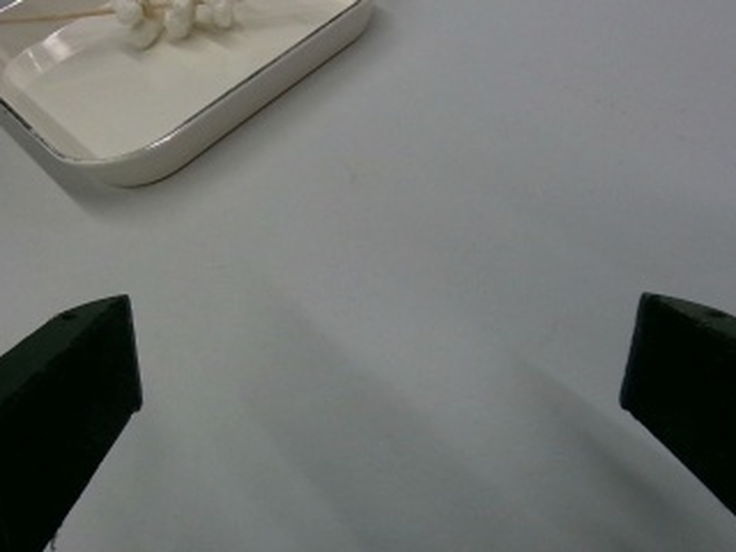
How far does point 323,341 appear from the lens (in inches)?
5.17

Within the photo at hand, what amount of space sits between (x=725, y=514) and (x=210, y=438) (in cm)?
11.0

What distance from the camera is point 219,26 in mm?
221

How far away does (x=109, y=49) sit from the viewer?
22.2 cm

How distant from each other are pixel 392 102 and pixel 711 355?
0.454 ft

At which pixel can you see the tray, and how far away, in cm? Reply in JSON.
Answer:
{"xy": [132, 109], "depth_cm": 19.3}

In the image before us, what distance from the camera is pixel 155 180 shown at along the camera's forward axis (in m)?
0.17

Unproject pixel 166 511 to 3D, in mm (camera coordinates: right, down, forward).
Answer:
(-46, 54, 110)

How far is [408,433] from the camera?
0.12 metres

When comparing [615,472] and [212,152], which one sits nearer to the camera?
[615,472]

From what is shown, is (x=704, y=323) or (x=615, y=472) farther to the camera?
(x=615, y=472)

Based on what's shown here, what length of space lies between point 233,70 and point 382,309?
5.02 inches

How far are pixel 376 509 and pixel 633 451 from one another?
0.06 meters

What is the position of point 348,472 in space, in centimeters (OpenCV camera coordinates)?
(-0.5, 4.4, 11.2)

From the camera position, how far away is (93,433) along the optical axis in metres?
0.07

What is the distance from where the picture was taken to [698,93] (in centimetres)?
17.1

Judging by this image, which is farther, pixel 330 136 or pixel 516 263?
pixel 330 136

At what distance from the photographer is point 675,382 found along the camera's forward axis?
0.08 meters
